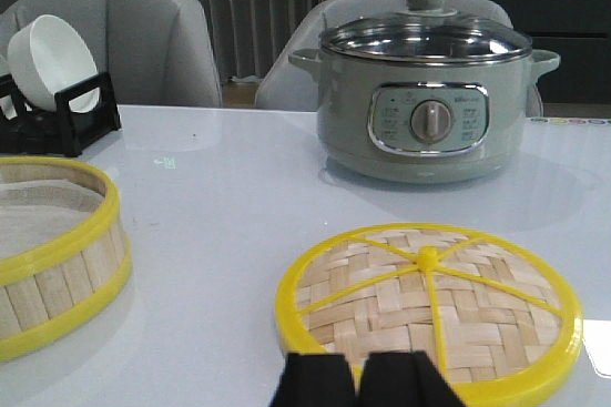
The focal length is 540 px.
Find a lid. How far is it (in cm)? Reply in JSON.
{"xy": [429, 307], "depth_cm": 35.8}
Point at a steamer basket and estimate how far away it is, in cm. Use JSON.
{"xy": [49, 253], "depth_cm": 36.0}
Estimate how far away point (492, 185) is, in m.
0.620
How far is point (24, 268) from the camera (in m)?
0.349
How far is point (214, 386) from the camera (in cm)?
34.3
